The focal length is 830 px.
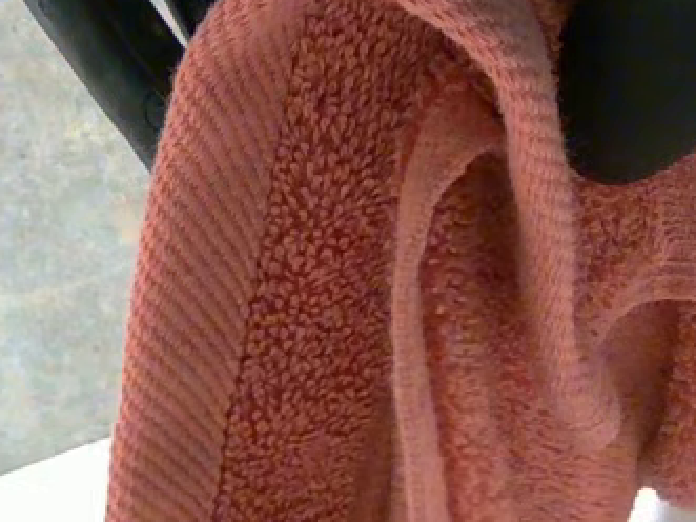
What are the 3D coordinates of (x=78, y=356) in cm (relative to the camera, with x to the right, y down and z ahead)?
(-19.9, 7.0, 63.1)

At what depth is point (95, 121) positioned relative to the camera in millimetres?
601

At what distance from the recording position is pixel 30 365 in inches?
24.63

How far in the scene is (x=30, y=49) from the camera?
58.3 cm

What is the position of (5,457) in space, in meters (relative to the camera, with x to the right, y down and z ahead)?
(-0.251, 0.143, 0.633)

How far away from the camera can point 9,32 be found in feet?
1.898

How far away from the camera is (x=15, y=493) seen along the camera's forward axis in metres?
0.595

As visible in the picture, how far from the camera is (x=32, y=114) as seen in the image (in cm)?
59.3

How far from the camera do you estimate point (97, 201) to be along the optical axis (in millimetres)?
612

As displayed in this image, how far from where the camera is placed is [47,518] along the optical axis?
548 millimetres

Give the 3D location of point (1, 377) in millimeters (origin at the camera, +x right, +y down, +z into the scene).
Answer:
(-252, 84, 623)

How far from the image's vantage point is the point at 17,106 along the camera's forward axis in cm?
58.9
